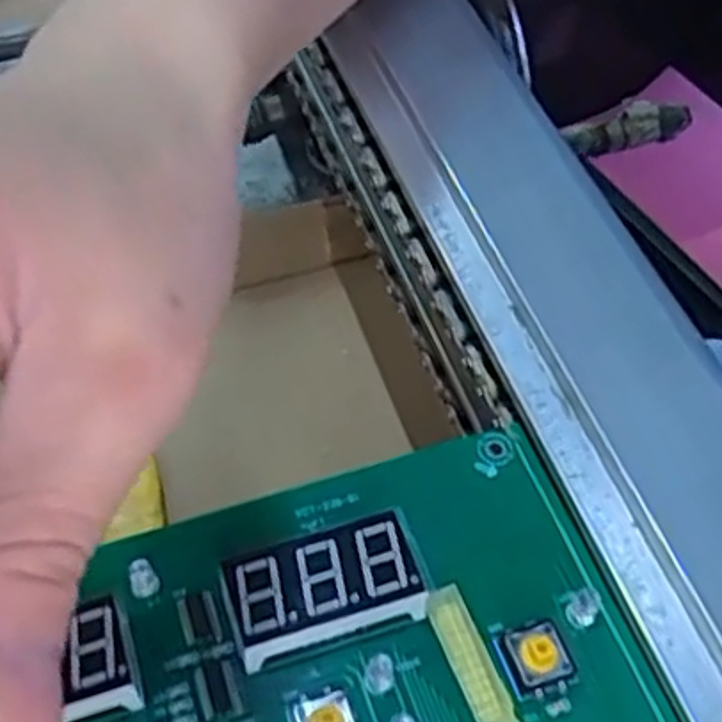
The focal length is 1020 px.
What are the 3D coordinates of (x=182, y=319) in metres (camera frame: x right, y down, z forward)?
(-0.024, -0.006, 0.134)

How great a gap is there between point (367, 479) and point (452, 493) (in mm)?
19

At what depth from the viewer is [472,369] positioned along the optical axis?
254 millimetres

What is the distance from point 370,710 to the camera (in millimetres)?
201

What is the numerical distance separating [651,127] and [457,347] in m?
0.22

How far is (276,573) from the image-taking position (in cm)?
20.3

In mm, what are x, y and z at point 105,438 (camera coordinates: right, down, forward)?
(-33, 10, 128)

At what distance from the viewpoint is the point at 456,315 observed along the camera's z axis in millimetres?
262

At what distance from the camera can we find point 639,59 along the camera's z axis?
4.629 ft

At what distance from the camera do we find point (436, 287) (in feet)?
0.88

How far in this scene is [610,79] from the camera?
4.617 ft

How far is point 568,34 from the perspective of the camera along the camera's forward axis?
1.30m

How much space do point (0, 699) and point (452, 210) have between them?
0.19 m

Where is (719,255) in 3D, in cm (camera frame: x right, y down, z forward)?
(44.7, -13.5, 130.4)

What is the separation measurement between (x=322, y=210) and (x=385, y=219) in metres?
0.10

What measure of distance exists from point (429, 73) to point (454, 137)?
0.02m

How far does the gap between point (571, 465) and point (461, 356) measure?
0.04m

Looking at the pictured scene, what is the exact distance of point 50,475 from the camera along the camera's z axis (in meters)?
0.13
